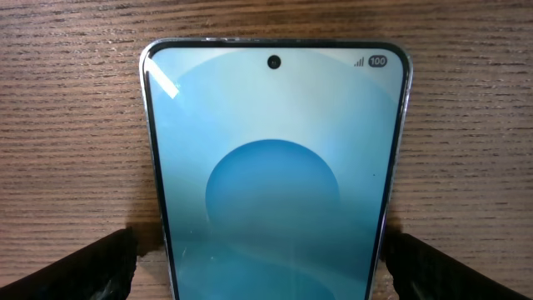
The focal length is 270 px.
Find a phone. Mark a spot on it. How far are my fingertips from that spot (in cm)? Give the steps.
Where the fingertips would meet: at (264, 246), depth ≈ 9.5 cm
Phone: at (276, 112), depth ≈ 7.7 cm
Ahead = object depth − fingertip depth = 7.7 − 9.5 = -1.8 cm
Right of the fingertips ≈ 0.4 cm
Down from the fingertips ≈ -4.5 cm
Total distance = √(ahead² + right² + down²) = √((-1.8)² + 0.4² + (-4.5)²) = 4.9 cm
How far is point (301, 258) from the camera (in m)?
0.09
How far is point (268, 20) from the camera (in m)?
0.08
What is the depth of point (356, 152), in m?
0.08
